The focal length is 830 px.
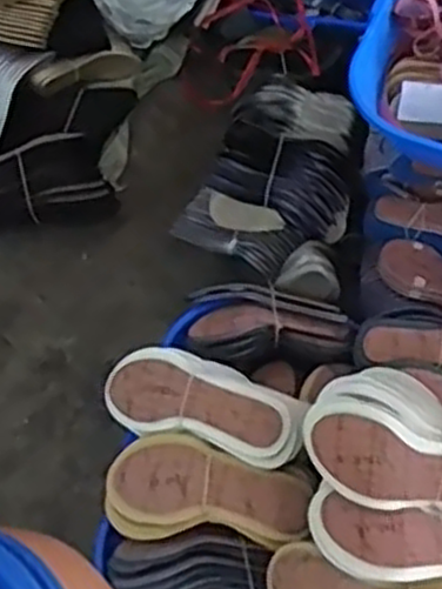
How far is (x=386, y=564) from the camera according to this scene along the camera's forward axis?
1028mm

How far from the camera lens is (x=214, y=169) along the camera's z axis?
1.591 m

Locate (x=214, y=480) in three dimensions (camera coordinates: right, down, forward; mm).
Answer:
(-6, 231, 1135)

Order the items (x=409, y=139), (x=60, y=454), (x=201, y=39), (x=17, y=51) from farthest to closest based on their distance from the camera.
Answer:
1. (x=201, y=39)
2. (x=17, y=51)
3. (x=60, y=454)
4. (x=409, y=139)

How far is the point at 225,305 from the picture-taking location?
1.408 metres

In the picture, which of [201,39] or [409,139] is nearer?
[409,139]

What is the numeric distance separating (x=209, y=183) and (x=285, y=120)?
9.40 inches

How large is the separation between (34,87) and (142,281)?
46.4 cm

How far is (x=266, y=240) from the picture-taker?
1603 millimetres

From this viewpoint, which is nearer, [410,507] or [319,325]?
[410,507]

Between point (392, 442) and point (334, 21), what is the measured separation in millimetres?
1093

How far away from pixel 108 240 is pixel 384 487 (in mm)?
887

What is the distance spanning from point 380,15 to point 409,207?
0.395 m

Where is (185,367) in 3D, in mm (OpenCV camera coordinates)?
(-48, 95, 1194)

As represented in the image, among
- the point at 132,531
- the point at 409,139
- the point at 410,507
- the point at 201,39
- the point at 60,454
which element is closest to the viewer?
the point at 410,507

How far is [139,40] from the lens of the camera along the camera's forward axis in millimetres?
1867

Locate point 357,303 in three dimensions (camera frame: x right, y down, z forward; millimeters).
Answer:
(262, 15, 1606)

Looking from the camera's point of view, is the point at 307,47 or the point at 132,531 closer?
the point at 132,531

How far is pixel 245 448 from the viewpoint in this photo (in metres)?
1.145

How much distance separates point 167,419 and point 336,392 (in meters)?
0.241

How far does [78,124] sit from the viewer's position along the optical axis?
1.747 m

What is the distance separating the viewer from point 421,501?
1.010 m

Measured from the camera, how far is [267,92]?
1719mm
